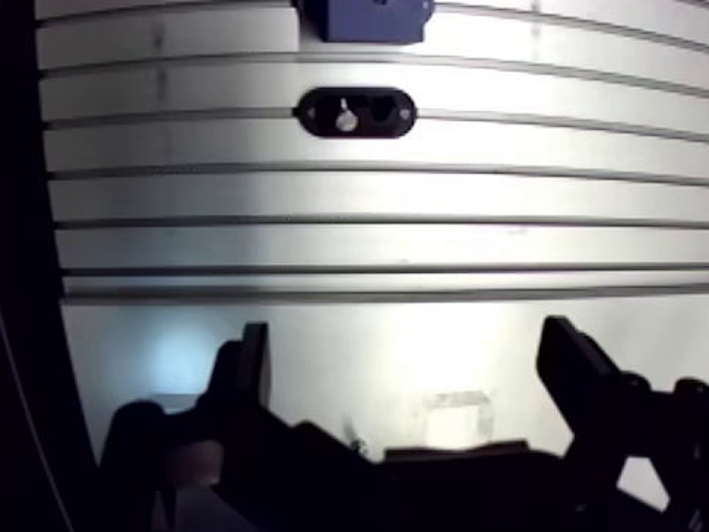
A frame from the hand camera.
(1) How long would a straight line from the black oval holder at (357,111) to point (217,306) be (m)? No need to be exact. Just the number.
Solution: 0.22
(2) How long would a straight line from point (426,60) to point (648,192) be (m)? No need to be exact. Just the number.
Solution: 0.28
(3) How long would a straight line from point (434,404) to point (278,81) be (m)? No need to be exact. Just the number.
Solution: 0.37
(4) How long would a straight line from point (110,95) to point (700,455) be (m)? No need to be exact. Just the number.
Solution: 0.51
